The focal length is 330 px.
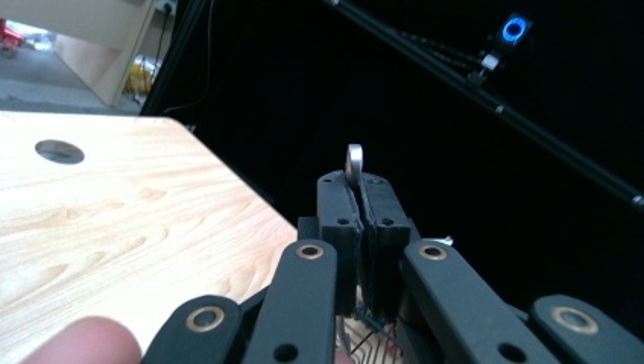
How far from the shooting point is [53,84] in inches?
68.02

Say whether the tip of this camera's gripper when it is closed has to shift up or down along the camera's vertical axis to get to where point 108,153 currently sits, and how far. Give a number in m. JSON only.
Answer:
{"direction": "up", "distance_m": 0.047}

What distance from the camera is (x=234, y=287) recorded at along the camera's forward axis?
0.397 metres

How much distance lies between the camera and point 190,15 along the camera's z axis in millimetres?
1363

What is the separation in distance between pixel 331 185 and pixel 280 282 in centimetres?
5.0

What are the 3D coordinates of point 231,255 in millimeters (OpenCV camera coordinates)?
(-120, 97, 437)

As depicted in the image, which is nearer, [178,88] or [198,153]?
[198,153]

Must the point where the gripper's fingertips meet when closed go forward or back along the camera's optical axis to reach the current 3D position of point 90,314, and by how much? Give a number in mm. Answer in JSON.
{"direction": "forward", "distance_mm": 166}

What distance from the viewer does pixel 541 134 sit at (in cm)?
98.6

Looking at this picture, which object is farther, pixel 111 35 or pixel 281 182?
pixel 111 35

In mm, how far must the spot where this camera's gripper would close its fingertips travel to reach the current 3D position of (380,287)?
36

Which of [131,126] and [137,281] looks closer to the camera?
[137,281]

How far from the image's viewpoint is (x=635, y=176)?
0.932 m

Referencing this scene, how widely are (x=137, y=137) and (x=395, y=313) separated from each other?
0.560 m

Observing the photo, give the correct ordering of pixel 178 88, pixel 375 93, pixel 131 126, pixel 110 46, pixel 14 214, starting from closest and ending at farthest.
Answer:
pixel 14 214 < pixel 131 126 < pixel 375 93 < pixel 178 88 < pixel 110 46

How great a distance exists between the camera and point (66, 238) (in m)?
0.322

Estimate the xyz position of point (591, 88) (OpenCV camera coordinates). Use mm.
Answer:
(776, -270, 941)

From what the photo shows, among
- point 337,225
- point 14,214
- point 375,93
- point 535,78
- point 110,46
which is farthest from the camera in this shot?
point 110,46

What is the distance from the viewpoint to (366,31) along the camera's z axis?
45.36 inches

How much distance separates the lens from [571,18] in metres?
0.935

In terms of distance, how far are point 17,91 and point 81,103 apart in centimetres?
24.9

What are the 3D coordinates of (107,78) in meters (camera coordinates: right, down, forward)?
(-1.207, -0.587, 1.837)

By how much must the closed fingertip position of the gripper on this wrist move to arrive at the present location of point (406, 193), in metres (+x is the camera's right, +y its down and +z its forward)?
(0.300, 0.033, 1.099)

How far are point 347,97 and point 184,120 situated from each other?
0.833m

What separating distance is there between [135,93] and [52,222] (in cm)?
201.3

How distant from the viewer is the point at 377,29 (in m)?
1.123

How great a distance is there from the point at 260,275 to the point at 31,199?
10.35 inches
